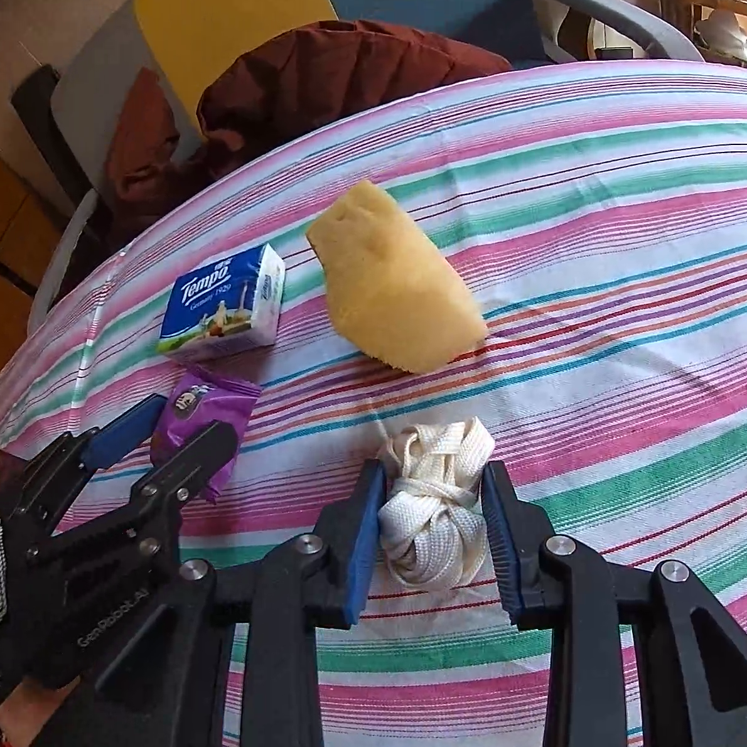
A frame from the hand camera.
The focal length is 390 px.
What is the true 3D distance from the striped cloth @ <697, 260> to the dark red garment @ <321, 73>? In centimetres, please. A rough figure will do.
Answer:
41
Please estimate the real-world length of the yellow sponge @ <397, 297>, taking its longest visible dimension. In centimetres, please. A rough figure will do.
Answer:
7
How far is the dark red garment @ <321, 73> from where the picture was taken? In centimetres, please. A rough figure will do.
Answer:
32
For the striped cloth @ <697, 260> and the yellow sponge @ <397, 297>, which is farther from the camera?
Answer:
striped cloth
